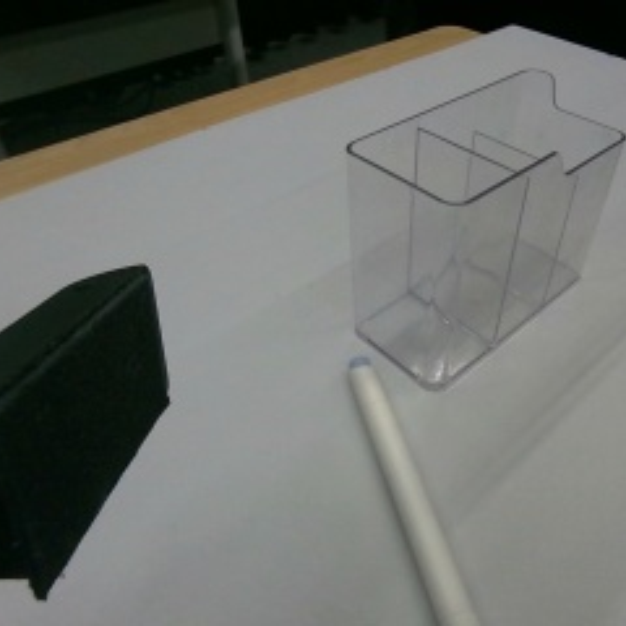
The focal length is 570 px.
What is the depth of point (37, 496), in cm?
6.4
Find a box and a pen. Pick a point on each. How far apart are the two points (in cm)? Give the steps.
Box: pixel (486, 223), depth: about 21.4 cm
Pen: pixel (408, 494), depth: about 21.8 cm
Offset across the image: about 10.8 cm
Depth offset = 21.8 - 21.4 = 0.4 cm
Distance = sqrt(offset across the image^2 + depth offset^2) = sqrt(10.8^2 + 0.4^2) = 10.8 cm
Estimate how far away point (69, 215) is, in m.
0.37
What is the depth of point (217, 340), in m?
0.29
